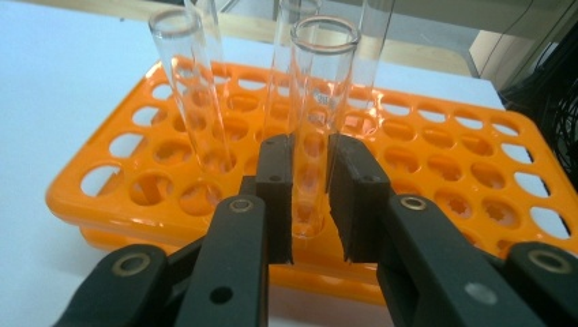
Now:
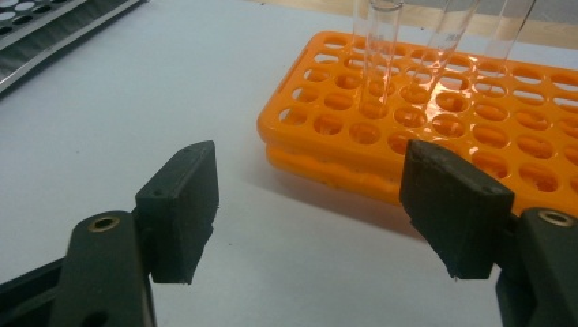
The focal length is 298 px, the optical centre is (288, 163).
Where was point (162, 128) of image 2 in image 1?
out of view
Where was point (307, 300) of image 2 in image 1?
out of view
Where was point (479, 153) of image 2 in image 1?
hidden
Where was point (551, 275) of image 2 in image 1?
on the gripper
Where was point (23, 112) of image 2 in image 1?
out of view
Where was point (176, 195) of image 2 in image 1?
on the gripper
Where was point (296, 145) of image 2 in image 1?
[103, 223]
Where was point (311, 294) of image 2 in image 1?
out of view
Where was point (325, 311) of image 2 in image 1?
out of view
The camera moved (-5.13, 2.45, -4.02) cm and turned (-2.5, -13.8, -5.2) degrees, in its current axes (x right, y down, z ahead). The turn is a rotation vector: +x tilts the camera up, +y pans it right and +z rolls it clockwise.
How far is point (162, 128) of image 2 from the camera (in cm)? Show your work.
In image 1: out of view, so can't triangulate
Depth by eye ≈ 25.2 cm
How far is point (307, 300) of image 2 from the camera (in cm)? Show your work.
In image 1: out of view, so can't triangulate
Depth by eye ≈ 16.4 cm
